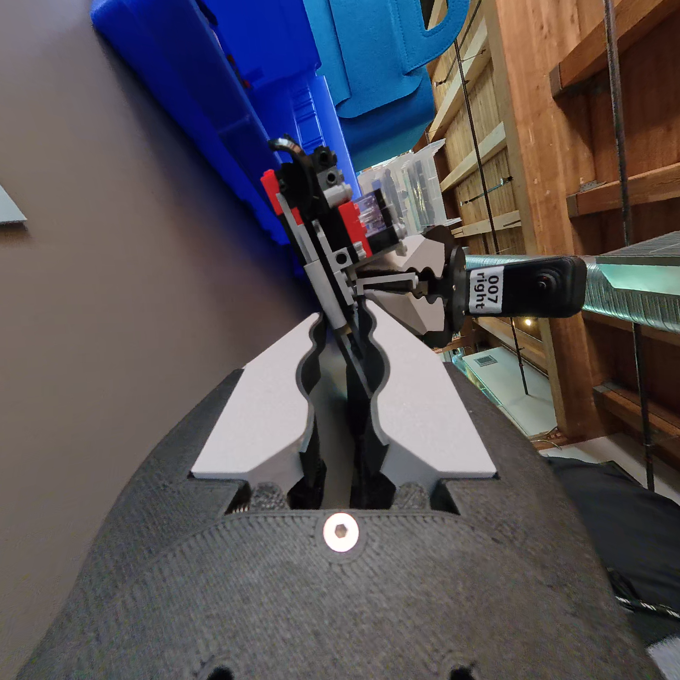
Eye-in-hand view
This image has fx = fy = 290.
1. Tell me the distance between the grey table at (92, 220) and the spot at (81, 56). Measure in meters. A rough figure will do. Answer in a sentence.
In the real scene, the grey table at (92, 220) and the spot at (81, 56) are separated by 0.08 meters, point to point.
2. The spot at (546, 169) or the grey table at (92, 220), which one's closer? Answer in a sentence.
Out of the grey table at (92, 220) and the spot at (546, 169), closest to the camera is the grey table at (92, 220).
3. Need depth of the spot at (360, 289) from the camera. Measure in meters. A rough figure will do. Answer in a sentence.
Relative to the camera, the spot at (360, 289) sits at a depth of 0.15 meters.
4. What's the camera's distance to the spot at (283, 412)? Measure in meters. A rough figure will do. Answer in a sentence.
The spot at (283, 412) lies at roughly 0.08 meters from the camera.
